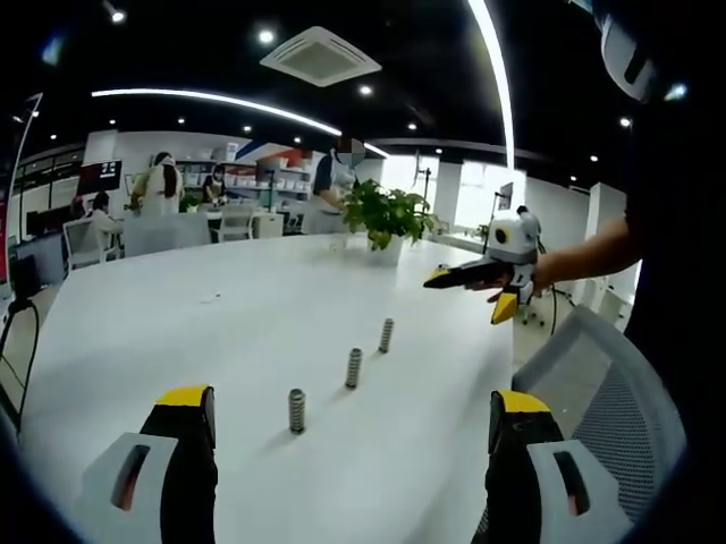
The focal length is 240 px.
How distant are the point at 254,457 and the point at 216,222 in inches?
125.48

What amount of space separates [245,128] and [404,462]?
18.874ft

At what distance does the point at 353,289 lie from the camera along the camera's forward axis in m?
0.634

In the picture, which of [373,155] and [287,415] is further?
[373,155]

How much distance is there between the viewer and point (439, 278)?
0.355 meters

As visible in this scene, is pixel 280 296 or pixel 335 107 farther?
pixel 335 107

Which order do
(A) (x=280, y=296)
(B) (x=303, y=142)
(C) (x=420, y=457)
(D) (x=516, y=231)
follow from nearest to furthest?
1. (C) (x=420, y=457)
2. (D) (x=516, y=231)
3. (A) (x=280, y=296)
4. (B) (x=303, y=142)

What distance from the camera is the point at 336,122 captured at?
4.291 meters

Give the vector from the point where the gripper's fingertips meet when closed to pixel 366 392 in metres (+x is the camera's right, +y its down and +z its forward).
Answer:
(0.007, 0.082, 0.164)

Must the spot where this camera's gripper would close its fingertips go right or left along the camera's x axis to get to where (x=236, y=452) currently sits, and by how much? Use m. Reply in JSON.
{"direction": "left", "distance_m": 0.119}

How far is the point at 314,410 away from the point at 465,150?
224.57 inches

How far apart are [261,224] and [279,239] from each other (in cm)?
197.3

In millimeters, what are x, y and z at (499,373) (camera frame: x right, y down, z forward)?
(233, 153, 326)

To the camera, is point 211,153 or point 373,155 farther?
point 373,155

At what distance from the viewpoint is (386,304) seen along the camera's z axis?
568 millimetres

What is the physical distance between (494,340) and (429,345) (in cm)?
15.9

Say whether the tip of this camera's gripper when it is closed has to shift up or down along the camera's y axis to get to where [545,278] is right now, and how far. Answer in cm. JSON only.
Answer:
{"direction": "up", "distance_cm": 6.3}

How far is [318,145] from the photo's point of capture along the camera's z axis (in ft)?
16.683

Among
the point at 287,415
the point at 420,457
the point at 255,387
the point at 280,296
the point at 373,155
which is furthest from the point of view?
the point at 373,155

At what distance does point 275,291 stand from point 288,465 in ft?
1.419

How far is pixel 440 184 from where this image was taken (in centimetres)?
500.6

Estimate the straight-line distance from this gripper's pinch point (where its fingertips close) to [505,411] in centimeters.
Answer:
7.0

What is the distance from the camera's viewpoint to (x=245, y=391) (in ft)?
0.802

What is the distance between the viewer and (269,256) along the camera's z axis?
87.4 cm

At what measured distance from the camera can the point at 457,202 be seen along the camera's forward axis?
4.823 m

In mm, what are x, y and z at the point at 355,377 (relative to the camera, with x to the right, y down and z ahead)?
(-4, 121, 282)

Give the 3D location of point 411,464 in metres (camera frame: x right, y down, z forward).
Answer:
(0.051, 0.178, 0.179)
